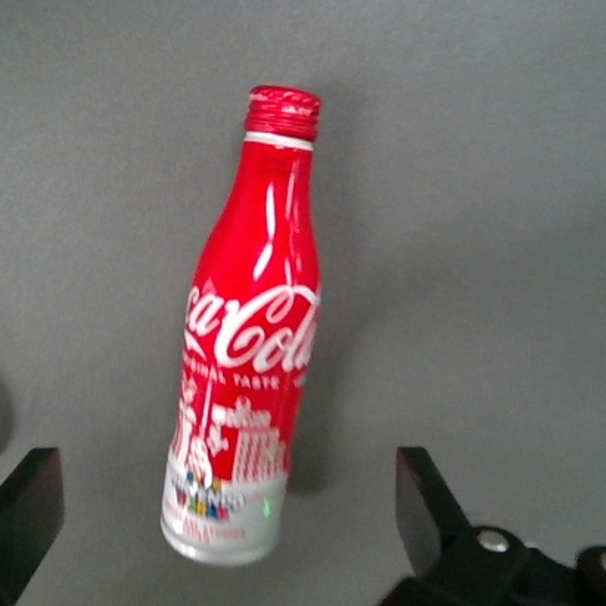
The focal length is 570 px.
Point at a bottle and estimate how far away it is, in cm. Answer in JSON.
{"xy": [254, 298], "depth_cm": 20.4}
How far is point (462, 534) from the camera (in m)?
0.099
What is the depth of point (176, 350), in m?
0.264
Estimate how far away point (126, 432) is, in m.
0.271
